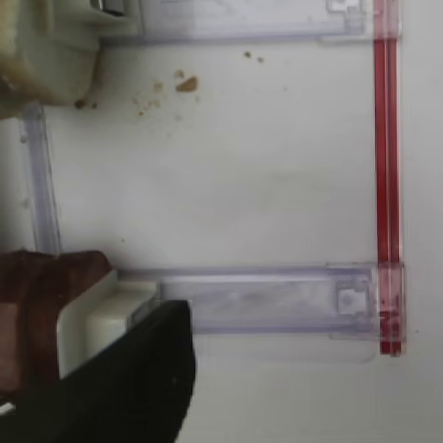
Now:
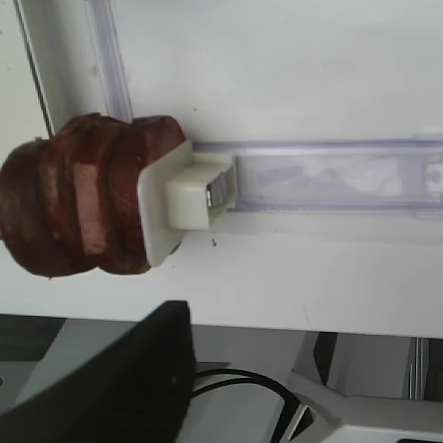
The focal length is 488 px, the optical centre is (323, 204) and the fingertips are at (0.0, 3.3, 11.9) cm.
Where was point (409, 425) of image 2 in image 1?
out of view
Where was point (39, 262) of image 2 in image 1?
out of view
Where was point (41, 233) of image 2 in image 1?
out of view
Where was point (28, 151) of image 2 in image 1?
out of view
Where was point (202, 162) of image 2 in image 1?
[126, 291]
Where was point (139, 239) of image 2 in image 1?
[55, 375]
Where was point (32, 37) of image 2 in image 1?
out of view
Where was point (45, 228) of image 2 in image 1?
out of view
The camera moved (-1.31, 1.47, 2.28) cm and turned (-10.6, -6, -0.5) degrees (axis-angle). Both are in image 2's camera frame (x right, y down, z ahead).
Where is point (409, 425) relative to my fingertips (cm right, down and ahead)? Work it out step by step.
In image 1: out of view, so can't triangulate
Depth by eye ≈ 24.3 cm
Right of the camera = (x − centre x) × depth / focal length = (409 − 323) × 24.3 / 488 = 4.3 cm
Down from the camera = (y − centre y) × depth / focal length = (425 − 204) × 24.3 / 488 = 11.0 cm
From the fingertips = (right, down, depth) − fingertips = (4.3, 11.0, 24.3) − (0.0, 3.3, 11.9) = (4.3, 7.7, 12.4) cm
Would the fingertips close on that exact spot? no
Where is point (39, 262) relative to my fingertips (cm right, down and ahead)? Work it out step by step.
In image 1: out of view, so can't triangulate
Depth by eye ≈ 18.0 cm
Right of the camera = (x − centre x) × depth / focal length = (39 − 323) × 18.0 / 488 = -10.5 cm
Down from the camera = (y − centre y) × depth / focal length = (262 − 204) × 18.0 / 488 = 2.1 cm
From the fingertips = (right, down, depth) − fingertips = (-10.5, 2.1, 18.0) − (0.0, 3.3, 11.9) = (-10.5, -1.2, 6.1) cm
Would the fingertips close on that exact spot? no
